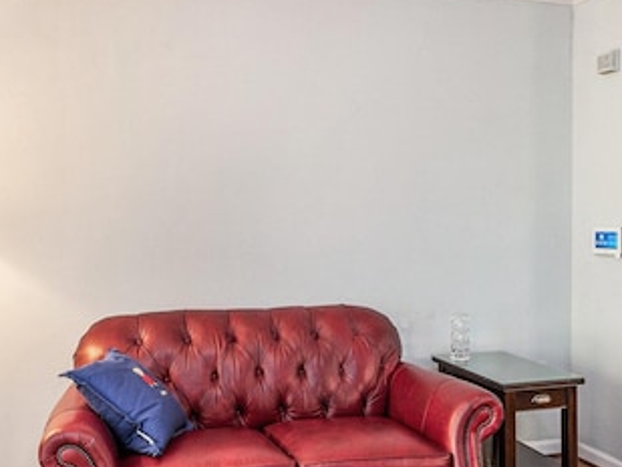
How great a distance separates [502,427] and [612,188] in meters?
1.52

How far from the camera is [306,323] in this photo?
10.2 feet

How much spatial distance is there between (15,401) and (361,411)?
155cm

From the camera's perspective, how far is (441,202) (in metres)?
3.74

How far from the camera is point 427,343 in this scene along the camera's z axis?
12.1ft

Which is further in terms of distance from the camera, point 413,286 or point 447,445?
point 413,286

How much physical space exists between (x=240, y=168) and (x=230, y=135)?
0.16 m

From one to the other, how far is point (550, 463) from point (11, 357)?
2536 mm

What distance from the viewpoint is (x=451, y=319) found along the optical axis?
3710 mm

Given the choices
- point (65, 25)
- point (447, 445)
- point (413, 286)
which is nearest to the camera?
point (447, 445)

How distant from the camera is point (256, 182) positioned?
340 cm

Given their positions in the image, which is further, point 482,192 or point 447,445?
point 482,192

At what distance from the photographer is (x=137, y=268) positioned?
3.22 metres

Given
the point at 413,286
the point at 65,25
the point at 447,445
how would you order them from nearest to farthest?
the point at 447,445 < the point at 65,25 < the point at 413,286

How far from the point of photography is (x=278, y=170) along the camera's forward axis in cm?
344

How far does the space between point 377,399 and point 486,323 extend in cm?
104

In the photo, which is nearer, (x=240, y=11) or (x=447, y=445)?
(x=447, y=445)

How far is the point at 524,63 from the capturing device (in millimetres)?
3900

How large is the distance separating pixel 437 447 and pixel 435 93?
194 cm

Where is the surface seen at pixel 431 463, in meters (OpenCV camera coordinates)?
(0.44, 0.84, 2.52)

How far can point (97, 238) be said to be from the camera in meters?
3.16

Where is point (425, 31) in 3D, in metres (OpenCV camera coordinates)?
(0.61, -1.08, 3.71)

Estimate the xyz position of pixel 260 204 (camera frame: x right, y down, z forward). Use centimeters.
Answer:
(-25, -14, 341)
